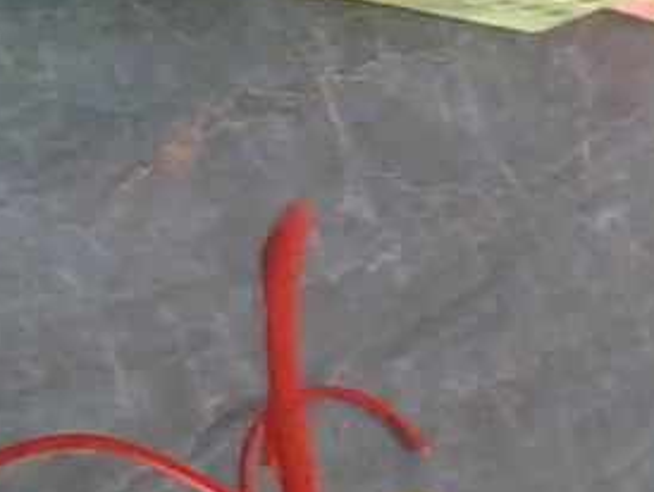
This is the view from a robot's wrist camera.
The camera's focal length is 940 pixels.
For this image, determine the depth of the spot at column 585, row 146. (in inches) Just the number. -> 15.5
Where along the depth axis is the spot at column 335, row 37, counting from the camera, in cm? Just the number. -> 31.4
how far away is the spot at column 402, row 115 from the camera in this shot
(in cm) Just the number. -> 32.7
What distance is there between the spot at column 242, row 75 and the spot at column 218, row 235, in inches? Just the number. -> 2.0
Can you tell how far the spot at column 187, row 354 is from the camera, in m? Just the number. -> 0.258
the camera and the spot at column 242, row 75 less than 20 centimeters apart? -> no
